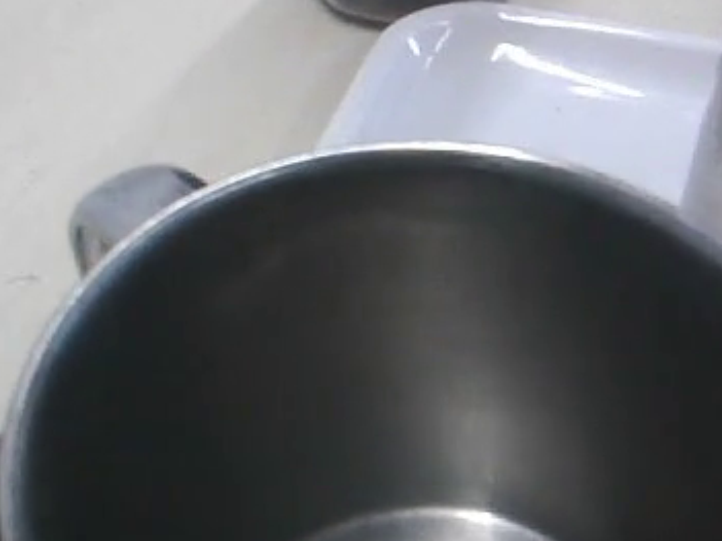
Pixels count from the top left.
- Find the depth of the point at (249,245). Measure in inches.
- The z-distance from the camera to the point at (249,245) is 4.3 in.
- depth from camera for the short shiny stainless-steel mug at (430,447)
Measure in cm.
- Measured from the camera, the short shiny stainless-steel mug at (430,447) is 10.7 cm away.
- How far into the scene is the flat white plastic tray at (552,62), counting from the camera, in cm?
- Looking through the camera, the flat white plastic tray at (552,62) is about 28.0 cm away.
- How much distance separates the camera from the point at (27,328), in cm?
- The estimated depth of the point at (27,328) from the camera is 20.6 cm.
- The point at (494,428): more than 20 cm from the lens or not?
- No.
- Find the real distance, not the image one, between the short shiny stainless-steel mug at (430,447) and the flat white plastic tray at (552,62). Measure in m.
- Straight-line distance, the short shiny stainless-steel mug at (430,447) to the flat white plastic tray at (552,62): 0.195 m.
